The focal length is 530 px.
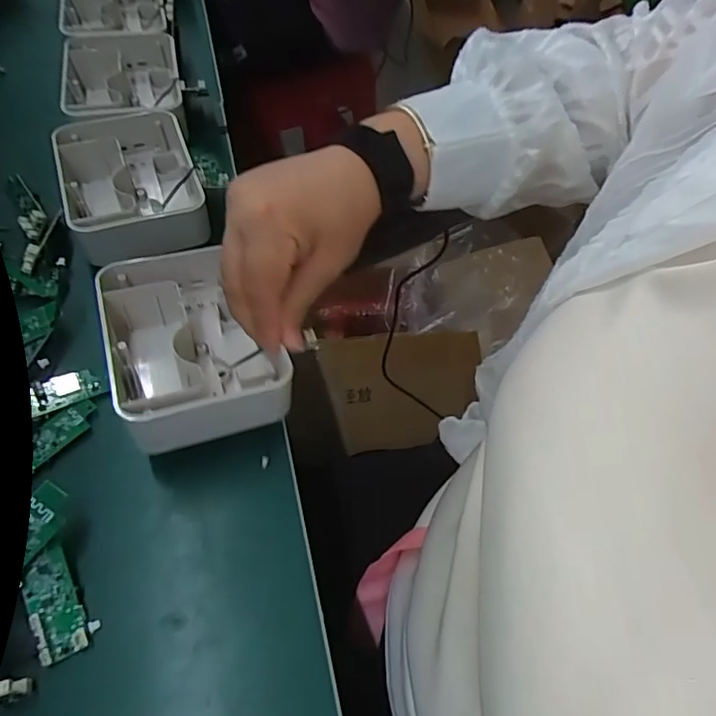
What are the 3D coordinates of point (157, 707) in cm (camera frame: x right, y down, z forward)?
(-10.2, 17.7, 26.8)

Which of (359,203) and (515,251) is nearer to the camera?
(359,203)

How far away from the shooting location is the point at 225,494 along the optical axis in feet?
1.06

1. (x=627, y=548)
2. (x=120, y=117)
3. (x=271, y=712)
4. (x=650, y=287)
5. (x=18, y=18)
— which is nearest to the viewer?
(x=627, y=548)

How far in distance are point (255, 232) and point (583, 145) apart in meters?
0.22

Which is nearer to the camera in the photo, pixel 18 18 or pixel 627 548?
pixel 627 548

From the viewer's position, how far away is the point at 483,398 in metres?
0.41

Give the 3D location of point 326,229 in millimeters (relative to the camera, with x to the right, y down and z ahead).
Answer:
(-17, -71, 294)

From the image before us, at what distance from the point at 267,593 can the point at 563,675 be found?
6.48 inches

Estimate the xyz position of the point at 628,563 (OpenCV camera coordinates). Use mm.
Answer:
(96, 73, 188)

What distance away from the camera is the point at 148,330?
0.36 meters

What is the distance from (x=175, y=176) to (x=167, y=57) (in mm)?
171

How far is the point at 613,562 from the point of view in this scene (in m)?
0.19

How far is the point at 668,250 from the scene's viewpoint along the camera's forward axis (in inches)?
8.24

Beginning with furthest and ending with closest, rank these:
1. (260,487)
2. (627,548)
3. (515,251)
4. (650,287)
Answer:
(515,251)
(260,487)
(650,287)
(627,548)

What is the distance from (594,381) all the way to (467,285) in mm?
652

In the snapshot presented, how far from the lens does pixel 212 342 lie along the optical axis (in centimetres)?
36.9

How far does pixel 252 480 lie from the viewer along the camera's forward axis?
330mm

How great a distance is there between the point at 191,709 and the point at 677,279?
302 millimetres

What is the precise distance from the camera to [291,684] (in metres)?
0.28

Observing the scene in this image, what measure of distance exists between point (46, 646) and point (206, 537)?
0.09 meters

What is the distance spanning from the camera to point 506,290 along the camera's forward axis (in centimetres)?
81.5
